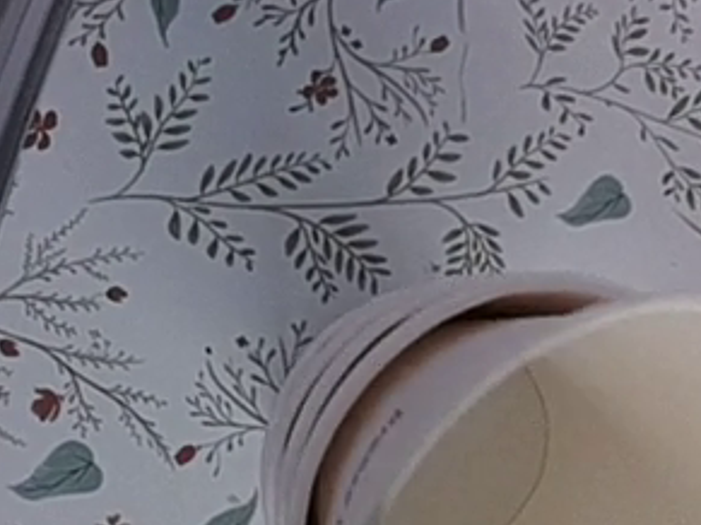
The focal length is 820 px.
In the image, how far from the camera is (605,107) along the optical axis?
1.047 feet

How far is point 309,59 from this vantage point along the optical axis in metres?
0.30

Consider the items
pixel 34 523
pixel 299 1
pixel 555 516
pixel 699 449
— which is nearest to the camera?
pixel 699 449

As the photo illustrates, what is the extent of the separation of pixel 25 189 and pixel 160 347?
77 millimetres

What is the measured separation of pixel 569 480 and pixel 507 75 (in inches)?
7.40

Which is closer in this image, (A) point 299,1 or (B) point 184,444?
(B) point 184,444

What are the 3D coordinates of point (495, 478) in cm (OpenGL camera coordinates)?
(3.2, -4.9, -17.8)

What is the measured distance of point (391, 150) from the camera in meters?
0.30

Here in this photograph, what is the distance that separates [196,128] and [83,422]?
11.4 cm

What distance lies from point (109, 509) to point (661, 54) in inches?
11.22

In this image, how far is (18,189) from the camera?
284 mm

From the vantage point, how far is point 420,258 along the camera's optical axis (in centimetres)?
30.0

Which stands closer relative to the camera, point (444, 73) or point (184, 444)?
point (184, 444)

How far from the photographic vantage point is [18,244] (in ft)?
0.92

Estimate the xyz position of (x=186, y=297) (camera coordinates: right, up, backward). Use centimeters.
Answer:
(-5.8, -1.3, -28.7)

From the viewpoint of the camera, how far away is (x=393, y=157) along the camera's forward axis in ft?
1.00

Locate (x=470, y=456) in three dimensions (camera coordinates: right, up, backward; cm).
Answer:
(2.6, -4.3, -17.6)

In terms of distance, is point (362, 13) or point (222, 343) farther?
point (362, 13)

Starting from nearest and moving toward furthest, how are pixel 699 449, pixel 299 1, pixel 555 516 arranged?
pixel 699 449
pixel 555 516
pixel 299 1

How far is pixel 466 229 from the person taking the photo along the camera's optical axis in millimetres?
304

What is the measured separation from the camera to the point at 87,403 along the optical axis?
0.28 meters

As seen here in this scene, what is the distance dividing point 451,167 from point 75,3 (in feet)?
0.52

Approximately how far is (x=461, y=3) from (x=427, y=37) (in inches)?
0.85
